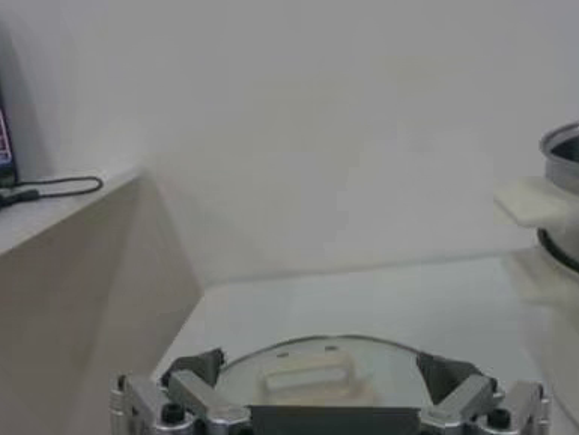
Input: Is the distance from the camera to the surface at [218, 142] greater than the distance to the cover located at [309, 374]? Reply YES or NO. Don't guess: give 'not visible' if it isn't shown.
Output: YES
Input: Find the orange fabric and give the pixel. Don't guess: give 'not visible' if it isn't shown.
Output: not visible
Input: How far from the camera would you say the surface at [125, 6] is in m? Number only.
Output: 0.685
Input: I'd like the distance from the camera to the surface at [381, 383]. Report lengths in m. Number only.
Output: 0.474
